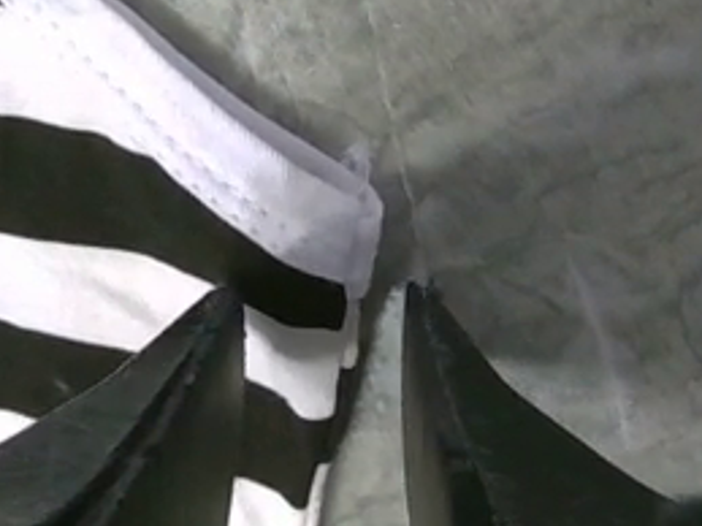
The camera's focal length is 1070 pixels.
Input: Depth of the spot at 562,17 from the viewer (mm)?
Output: 123 millimetres.
Input: Find the depth of the spot at 191,66. (in mm)
Output: 143 millimetres.
Input: Pick the nearer of the spot at 131,454 and the spot at 584,391.
Output: The spot at 131,454.
Input: Is the spot at 318,296 more than 300 millimetres from where the picture was taken? Write 1 for yes and 0 for no.
Output: 0
Input: distance from the spot at 519,131 to the spot at 191,66 (mm)?
Output: 45 millimetres.
Input: Camera-to-spot at 519,131 range (mm)?
Output: 133 millimetres.
Input: At what distance from the camera does the spot at 567,212 appear (mm)?
Output: 136 millimetres.
Input: If I drew a straight line from the spot at 318,296 to the spot at 584,391, how long would it be (mm)?
Output: 39 millimetres.
